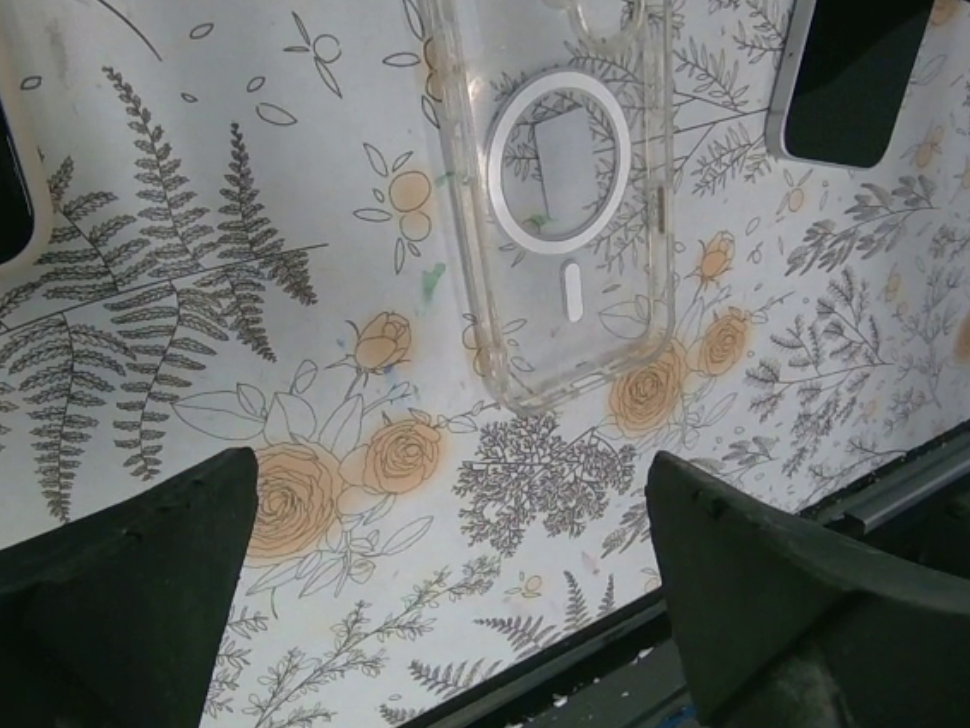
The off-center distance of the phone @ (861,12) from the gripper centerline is 151 mm to the right.
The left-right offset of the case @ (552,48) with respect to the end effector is 30 mm to the right.
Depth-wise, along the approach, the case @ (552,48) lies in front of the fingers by 118 mm.
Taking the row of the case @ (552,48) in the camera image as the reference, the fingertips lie below it.
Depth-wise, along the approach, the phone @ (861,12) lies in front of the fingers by 180 mm.
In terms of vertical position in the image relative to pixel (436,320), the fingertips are further down.
